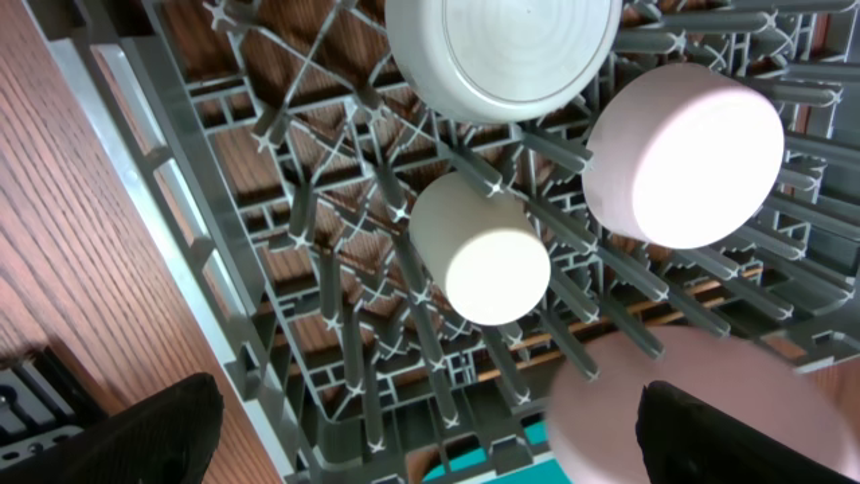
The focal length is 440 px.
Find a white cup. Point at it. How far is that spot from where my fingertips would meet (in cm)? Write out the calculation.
Where the fingertips would meet: pixel (427, 398), depth: about 9.5 cm
White cup: pixel (479, 246), depth: about 21.7 cm
Ahead = object depth - fingertip depth = 21.7 - 9.5 = 12.2 cm
Right of the fingertips: about 2.4 cm
Down from the fingertips: about -3.2 cm
Total distance = sqrt(ahead^2 + right^2 + down^2) = sqrt(12.2^2 + 2.4^2 + (-3.2)^2) = 12.8 cm
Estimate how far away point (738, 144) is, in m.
0.249
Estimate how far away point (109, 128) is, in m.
0.177
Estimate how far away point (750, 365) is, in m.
0.279
